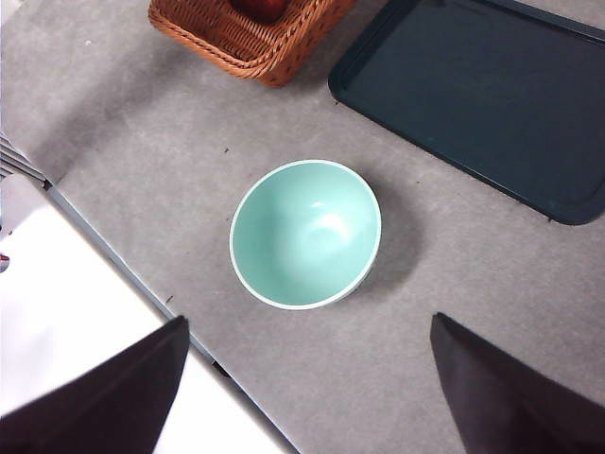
- How far is the dark tray seen at [492, 96] from the end of the gripper fingers?
- 0.324 m
- Along the tool's pointing axis, how far past the tip is the teal bowl seen at [305, 233]?
- 0.249 m
- With a tolerance of 0.04 m, is the gripper pointed at the teal bowl seen at [305, 233]? Answer yes or no.
- no
